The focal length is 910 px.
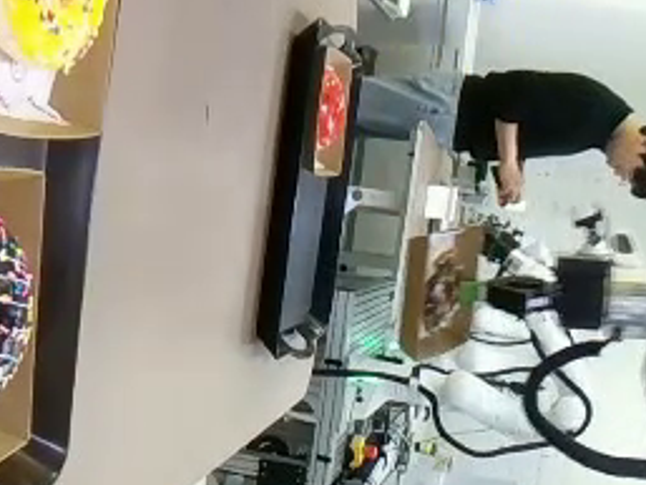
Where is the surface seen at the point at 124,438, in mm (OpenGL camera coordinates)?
(-152, -149, -672)

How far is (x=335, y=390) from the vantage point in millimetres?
2618

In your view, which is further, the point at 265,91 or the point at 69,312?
the point at 265,91

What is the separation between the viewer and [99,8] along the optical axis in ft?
1.516

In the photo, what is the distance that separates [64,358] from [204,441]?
373 millimetres

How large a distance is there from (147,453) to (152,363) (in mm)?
77

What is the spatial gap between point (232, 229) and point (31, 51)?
0.467 meters

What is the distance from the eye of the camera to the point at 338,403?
2625 millimetres

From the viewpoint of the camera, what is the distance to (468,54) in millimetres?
4311

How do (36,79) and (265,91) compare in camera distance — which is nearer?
(36,79)

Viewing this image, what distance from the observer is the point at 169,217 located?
708 mm

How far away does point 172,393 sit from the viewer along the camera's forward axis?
76.4 cm

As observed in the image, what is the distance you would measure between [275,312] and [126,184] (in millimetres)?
412

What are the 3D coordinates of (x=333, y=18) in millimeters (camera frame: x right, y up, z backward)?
(14, 288, -1148)

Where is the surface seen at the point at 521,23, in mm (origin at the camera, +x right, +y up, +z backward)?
(1105, 1230, -4916)

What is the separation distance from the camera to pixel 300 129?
98.4 cm

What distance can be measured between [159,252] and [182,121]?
105 mm

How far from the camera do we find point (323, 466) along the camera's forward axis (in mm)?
2746

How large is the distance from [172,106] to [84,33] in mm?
232

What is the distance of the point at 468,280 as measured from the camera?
1.020 metres
